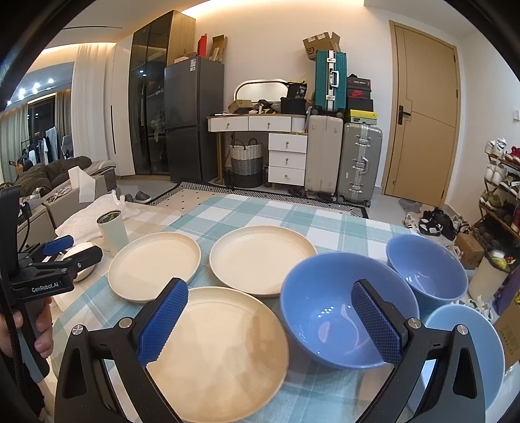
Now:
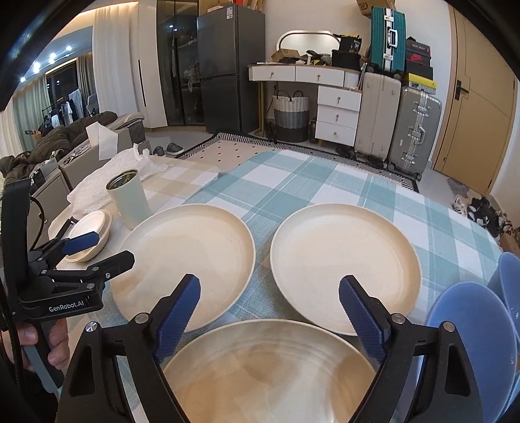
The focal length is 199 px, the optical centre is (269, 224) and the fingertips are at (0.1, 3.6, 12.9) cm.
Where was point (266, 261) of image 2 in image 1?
[209, 268]
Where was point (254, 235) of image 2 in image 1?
[202, 250]
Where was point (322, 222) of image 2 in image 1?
[247, 238]
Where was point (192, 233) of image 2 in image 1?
[163, 251]
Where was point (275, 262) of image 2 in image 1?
[216, 268]
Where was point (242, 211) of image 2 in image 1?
[196, 237]
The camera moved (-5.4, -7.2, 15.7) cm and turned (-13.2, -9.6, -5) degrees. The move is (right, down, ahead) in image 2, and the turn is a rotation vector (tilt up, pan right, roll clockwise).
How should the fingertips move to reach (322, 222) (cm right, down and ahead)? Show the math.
In image 1: (247, 238)
Lens distortion: small
With the camera's turn undone = (247, 238) rotated by (13.2, 9.6, 5) degrees = (281, 191)
Parallax in x = 281 - 322 = -41 px
Pixels from centre = 281 - 269 = 12 px
Depth = (focal length · move right - pixels from centre · move ahead) / parallax = (199 · (-5.4) - 12 · 15.7) / (-41) = (-1074.6 - 188.4) / (-41) = -1263 / (-41) = 30.8 cm
Right of the camera ≈ 8.5 cm
Down from the camera ≈ -0.4 cm
From the fingertips = (right, down, depth) - fingertips = (8.5, -0.4, 30.8) - (0.1, 3.6, 12.9) = (8.4, -4.0, 17.9) cm
Between the fingers? no
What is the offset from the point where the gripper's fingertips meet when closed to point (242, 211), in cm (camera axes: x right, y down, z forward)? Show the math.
In image 1: (196, 237)
Lens distortion: small
With the camera's turn undone = (196, 237) rotated by (13.2, 9.6, 5) degrees = (232, 186)
Parallax in y = 186 - 211 = -25 px
Pixels from centre = 186 - 224 = -38 px
Depth = (focal length · move down - pixels from centre · move ahead) / parallax = (199 · (-7.2) - (-38) · 15.7) / (-25) = (-1432.8 - (-596.6)) / (-25) = -836.2 / (-25) = 33.4 cm
Right of the camera = (x - centre x) · depth / focal length = (242 - 269) · 33.4 / 199 = -4.5 cm
Down from the camera = (y - centre y) · depth / focal length = (211 - 224) · 33.4 / 199 = -2.2 cm
From the fingertips = (right, down, depth) - fingertips = (-4.5, -2.2, 33.4) - (0.1, 3.6, 12.9) = (-4.6, -5.8, 20.5) cm
Between the fingers? no
